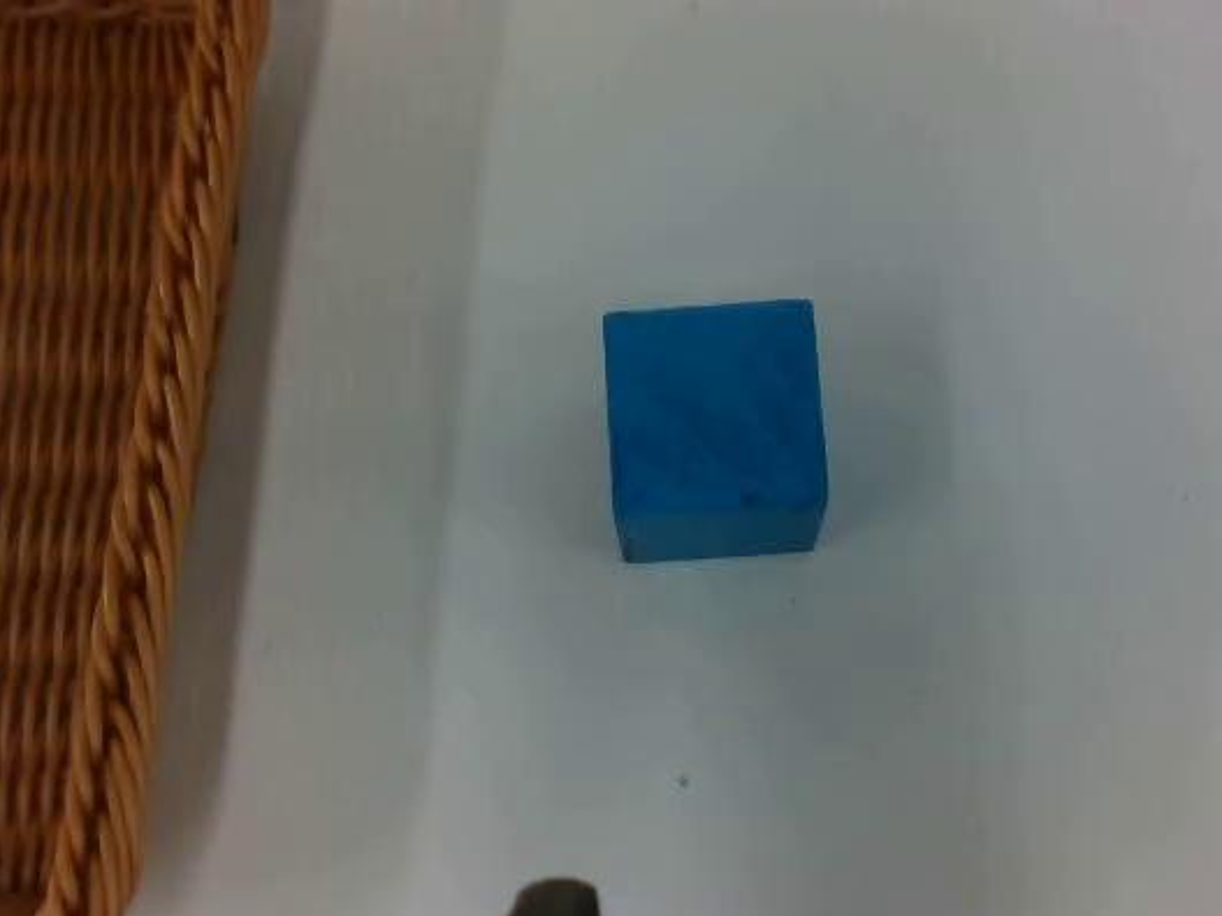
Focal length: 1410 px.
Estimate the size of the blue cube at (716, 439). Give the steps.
Actual span ~ 6.4 cm
Edge pixels: (708, 307), (724, 557)
Span in pixels = sqrt((724 - 708)**2 + (557 - 307)**2) = 251 px
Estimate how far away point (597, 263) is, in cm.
38.8
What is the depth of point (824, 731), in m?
0.356
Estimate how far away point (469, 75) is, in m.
0.402
